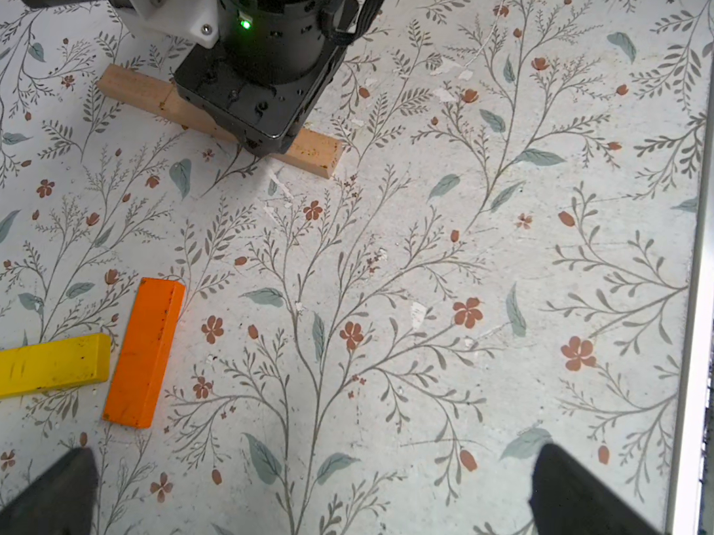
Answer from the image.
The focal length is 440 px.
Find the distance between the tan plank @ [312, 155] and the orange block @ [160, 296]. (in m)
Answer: It comes to 0.142 meters.
